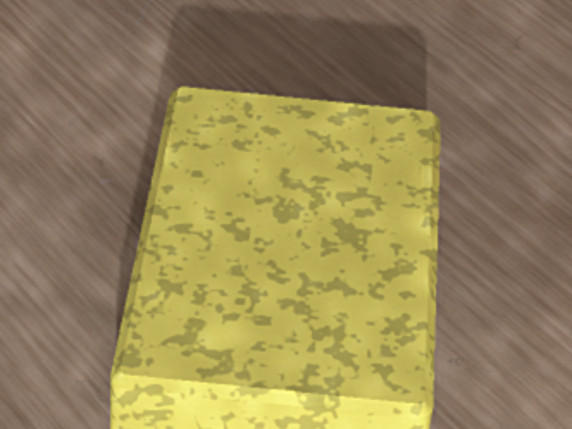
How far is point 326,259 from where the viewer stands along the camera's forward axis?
1.365 ft

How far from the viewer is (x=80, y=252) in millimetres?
454

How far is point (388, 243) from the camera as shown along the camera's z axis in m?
0.42

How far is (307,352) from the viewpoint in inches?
15.50

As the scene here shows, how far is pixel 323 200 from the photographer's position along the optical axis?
1.414ft

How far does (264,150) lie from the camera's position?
0.44 m

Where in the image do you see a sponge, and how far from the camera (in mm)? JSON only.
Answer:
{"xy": [283, 297], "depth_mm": 406}

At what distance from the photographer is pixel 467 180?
484 mm

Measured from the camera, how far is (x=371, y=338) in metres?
0.40
